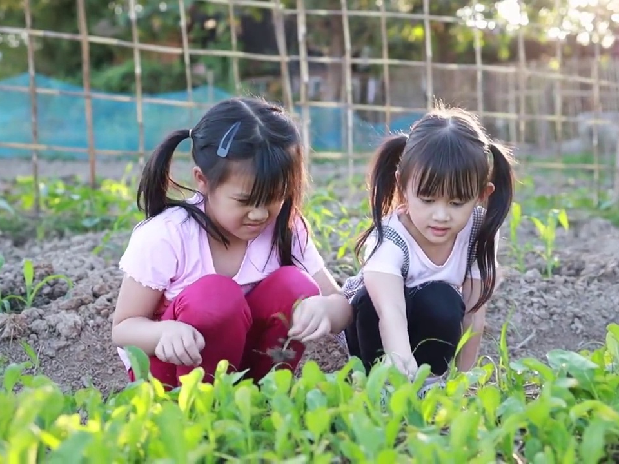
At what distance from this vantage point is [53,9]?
58.6 feet

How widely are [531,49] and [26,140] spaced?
39.7 feet

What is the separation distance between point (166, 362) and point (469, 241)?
90 centimetres

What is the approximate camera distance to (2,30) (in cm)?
522

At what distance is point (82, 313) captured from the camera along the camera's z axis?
107 inches

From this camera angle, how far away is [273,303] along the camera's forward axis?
7.02ft

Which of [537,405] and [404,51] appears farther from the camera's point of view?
[404,51]

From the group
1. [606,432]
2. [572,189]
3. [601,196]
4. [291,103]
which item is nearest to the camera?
[606,432]

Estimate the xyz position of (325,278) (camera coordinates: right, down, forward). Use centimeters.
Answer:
(5, 13, 234)

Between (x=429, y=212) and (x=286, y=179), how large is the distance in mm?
374

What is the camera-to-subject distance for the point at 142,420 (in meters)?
1.37

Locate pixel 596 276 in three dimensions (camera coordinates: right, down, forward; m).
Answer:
(1.17, 0.18, 3.33)

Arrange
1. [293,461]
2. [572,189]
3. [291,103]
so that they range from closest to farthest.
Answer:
[293,461] < [291,103] < [572,189]

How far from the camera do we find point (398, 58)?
1786cm

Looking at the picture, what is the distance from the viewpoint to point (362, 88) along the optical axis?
707 inches

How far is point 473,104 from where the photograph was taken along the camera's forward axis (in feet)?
56.4

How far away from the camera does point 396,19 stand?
15678mm

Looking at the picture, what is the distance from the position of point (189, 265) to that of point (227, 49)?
1529 centimetres

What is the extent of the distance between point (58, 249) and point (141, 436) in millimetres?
2779

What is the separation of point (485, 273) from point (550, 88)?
565 inches

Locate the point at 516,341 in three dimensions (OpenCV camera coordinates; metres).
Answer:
(0.72, 0.38, 2.82)

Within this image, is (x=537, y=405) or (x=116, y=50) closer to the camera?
(x=537, y=405)
